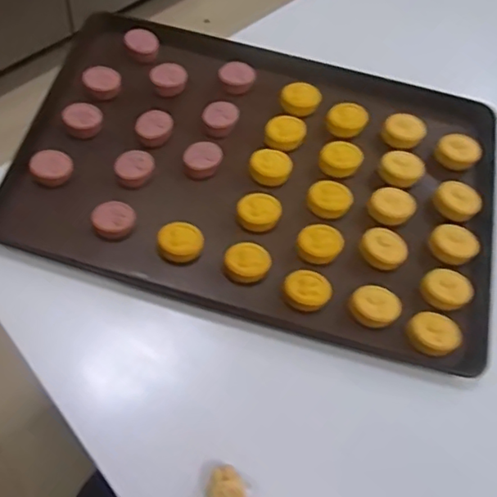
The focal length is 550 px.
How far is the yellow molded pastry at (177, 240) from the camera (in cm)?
66.3
